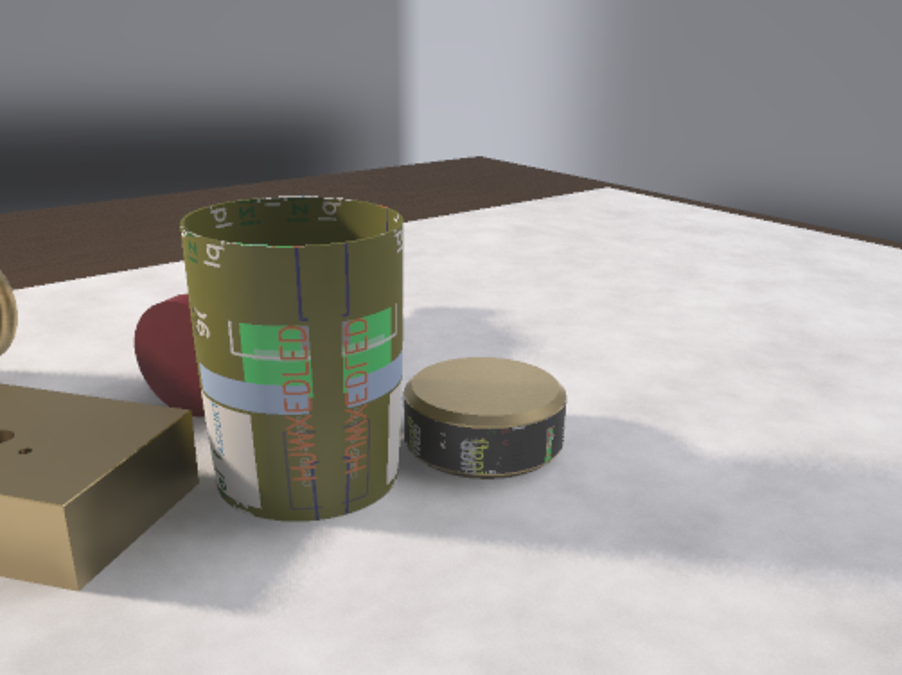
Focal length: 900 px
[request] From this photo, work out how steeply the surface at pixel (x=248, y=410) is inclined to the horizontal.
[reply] 88°
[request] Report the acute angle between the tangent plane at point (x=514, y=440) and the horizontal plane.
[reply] 90°
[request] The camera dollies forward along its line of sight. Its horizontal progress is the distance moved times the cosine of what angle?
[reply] 20°
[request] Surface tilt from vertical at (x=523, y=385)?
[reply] 90°
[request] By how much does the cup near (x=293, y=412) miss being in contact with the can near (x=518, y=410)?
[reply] 7 mm
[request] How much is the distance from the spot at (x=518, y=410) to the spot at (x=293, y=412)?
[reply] 114 mm
